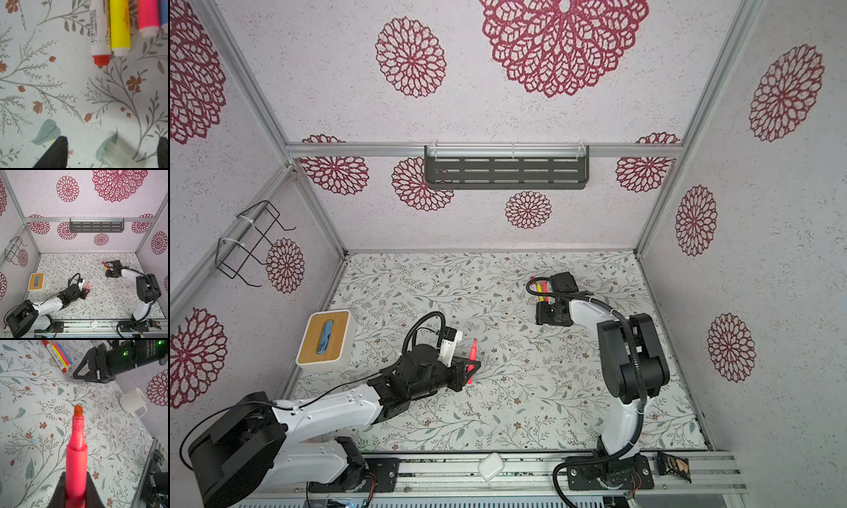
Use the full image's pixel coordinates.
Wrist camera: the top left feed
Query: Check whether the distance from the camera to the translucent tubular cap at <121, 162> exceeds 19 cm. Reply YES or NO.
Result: NO.
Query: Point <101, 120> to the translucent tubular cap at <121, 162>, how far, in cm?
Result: ~3.8 cm.
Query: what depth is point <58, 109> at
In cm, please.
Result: ~15.0 cm.
